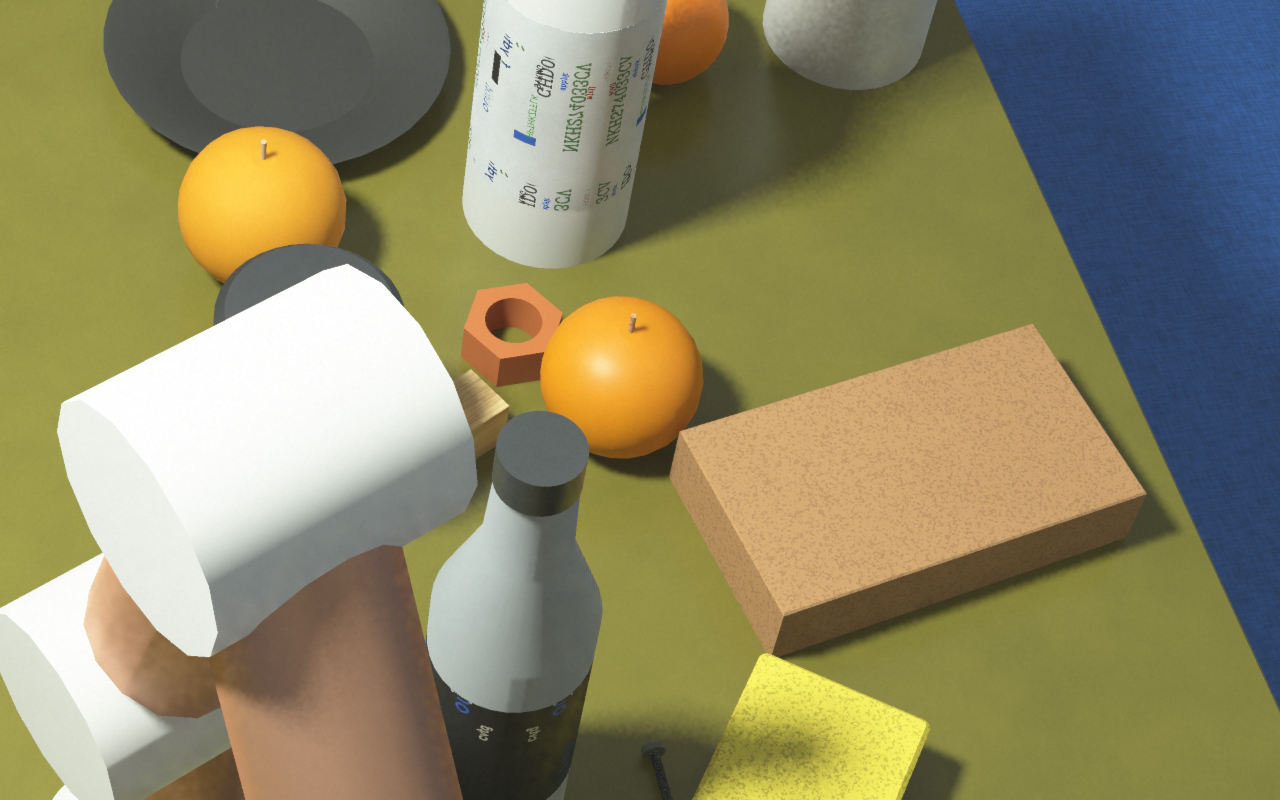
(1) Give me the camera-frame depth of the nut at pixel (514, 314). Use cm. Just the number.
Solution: 117.4
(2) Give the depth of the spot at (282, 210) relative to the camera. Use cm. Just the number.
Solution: 112.8
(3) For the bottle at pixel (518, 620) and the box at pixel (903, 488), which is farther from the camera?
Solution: box
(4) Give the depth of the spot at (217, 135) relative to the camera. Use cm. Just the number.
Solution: 121.2
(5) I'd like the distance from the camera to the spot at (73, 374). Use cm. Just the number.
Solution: 113.6
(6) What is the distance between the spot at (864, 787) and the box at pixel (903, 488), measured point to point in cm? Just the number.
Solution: 14.4
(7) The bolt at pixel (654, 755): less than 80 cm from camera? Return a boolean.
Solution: False
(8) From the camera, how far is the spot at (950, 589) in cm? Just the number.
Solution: 111.6
